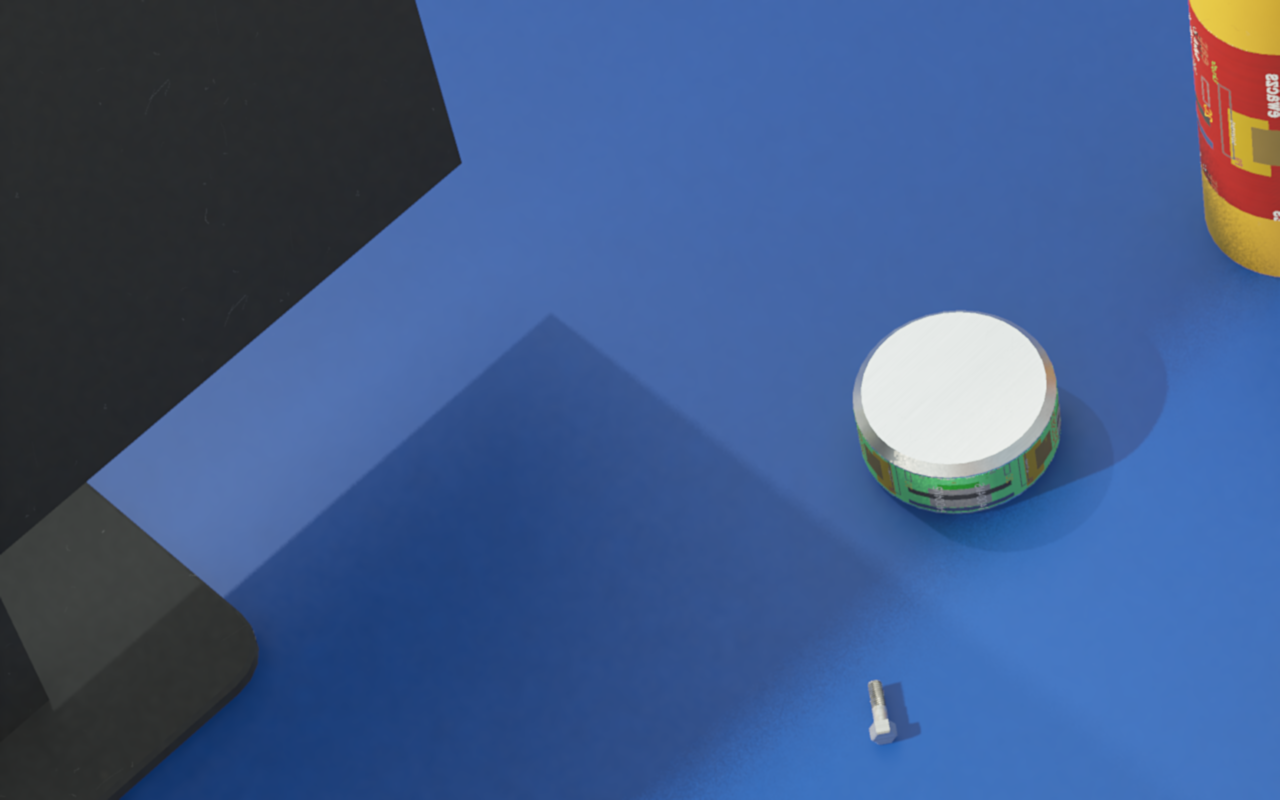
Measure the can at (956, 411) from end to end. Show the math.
Actual span ≈ 8.4 cm
Endpoints: (857, 430), (1057, 393)
Span in pixels = sqrt((1057 - 857)^2 + (430 - 393)^2) = 203 px
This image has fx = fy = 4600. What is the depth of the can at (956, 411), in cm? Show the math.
Depth = focal length * actual span / span in pixels = 4600 * 8.4 / 203 = 190.3 cm
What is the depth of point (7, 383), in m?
1.825
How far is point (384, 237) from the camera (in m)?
2.046
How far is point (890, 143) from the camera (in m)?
2.035
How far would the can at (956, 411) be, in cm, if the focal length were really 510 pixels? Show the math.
Depth = focal length * actual span / span in pixels = 510 * 8.4 / 203 = 21.1 cm
